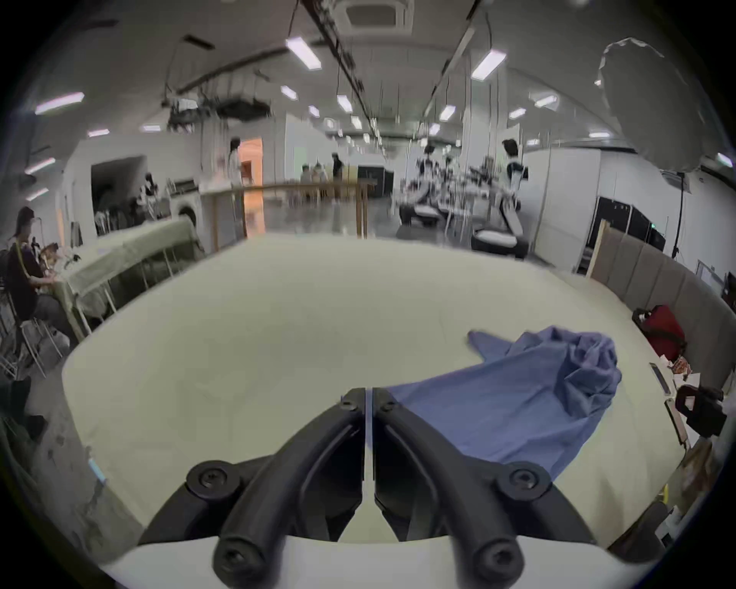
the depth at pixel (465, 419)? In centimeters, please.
I'd say 23.9cm.
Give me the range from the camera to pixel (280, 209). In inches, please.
219.7in or so.
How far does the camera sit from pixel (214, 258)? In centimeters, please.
Looks like 76.2cm.
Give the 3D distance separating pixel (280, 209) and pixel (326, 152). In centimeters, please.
Looks like 315.1cm.
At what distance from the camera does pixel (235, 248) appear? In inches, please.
The camera is 34.6in from pixel (235, 248).
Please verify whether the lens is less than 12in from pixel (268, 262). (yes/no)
no
